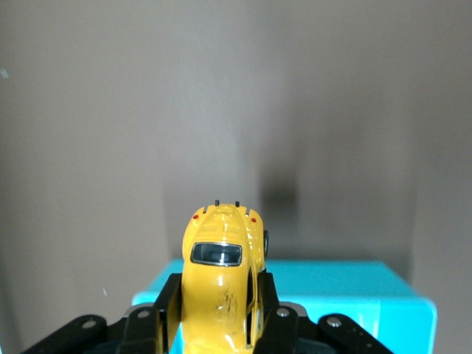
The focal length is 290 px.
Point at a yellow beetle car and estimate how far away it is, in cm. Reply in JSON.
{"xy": [225, 237], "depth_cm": 14.9}
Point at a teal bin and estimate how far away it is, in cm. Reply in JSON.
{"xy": [364, 291], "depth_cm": 29.2}
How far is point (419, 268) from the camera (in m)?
0.364
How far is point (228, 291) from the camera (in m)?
0.142
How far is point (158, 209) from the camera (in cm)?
37.0
